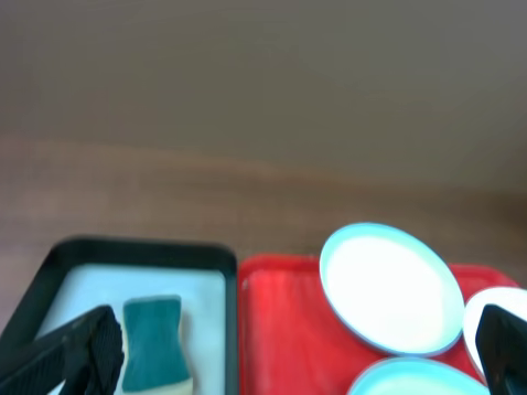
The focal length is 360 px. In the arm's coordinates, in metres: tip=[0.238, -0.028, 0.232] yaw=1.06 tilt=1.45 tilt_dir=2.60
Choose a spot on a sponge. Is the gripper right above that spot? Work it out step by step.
Sponge: at (158, 376)
Going straight down, the gripper lands: below the picture
Error right in the picture ≈ -0.068 m
Error up in the picture ≈ 0.098 m
Picture right, in the arm's axes = (cos(yaw), sin(yaw)) = (cos(1.06), sin(1.06)) = (0.489, 0.872)
Picture up, in the arm's axes = (-sin(yaw), cos(yaw)) = (-0.872, 0.489)
Move = error right × picture right + error up × picture up = -0.068 × (0.489, 0.872) + 0.098 × (-0.872, 0.489) = (-0.119, -0.011) m
Goal = tip + move = (0.238, -0.028) + (-0.119, -0.011) = (0.119, -0.039) m
Length of the move = √((-0.119)² + (-0.011)²) = 0.120 m
Lined up (within 0.02 m)? 0.120 ≥ 0.02, so no
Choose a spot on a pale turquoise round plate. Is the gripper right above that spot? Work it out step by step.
Pale turquoise round plate: at (400, 376)
Going straight down, the gripper lands: below the picture
Error right in the picture ≈ 0.157 m
Error up in the picture ≈ 0.139 m
Picture right, in the arm's axes = (cos(yaw), sin(yaw)) = (cos(1.06), sin(1.06)) = (0.489, 0.872)
Picture up, in the arm's axes = (-sin(yaw), cos(yaw)) = (-0.872, 0.489)
Move = error right × picture right + error up × picture up = 0.157 × (0.489, 0.872) + 0.139 × (-0.872, 0.489) = (-0.044, 0.205) m
Goal = tip + move = (0.238, -0.028) + (-0.044, 0.205) = (0.194, 0.177) m
Length of the move = √((-0.044)² + 0.205²) = 0.210 m
Lined up (within 0.02 m)? 0.210 ≥ 0.02, so no
